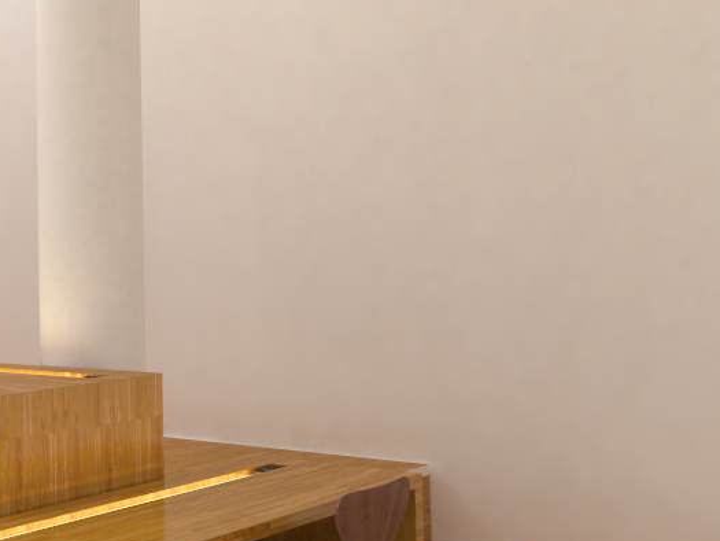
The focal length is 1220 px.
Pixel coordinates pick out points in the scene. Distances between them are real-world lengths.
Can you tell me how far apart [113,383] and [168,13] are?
3.19m

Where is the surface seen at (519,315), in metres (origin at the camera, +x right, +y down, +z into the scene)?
(0.73, 0.20, 5.63)

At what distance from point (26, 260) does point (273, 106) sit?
2189 millimetres

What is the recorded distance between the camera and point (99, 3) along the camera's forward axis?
483 cm

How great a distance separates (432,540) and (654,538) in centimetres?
113

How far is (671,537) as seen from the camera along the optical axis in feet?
17.2

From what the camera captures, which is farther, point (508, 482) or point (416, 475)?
point (508, 482)

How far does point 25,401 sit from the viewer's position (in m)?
3.98

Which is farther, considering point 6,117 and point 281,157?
point 6,117

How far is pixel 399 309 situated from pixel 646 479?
1.43 meters

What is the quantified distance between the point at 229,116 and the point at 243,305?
3.40 feet

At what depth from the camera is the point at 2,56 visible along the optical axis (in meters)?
7.74

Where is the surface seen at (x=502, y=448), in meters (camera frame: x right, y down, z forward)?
(0.66, 0.82, 5.70)

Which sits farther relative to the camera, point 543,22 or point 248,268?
point 248,268

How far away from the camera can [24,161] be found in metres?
7.64

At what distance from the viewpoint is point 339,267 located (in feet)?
20.4

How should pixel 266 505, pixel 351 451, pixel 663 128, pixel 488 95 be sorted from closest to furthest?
1. pixel 266 505
2. pixel 663 128
3. pixel 488 95
4. pixel 351 451

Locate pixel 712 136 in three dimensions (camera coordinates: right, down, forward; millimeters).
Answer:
(1468, -558, 5067)

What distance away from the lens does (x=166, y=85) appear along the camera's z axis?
6.89 metres

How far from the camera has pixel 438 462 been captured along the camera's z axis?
19.4ft

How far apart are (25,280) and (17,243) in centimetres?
25

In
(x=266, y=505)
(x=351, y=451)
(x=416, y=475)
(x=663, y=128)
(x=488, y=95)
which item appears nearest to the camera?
(x=266, y=505)

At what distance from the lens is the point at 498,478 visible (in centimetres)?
572
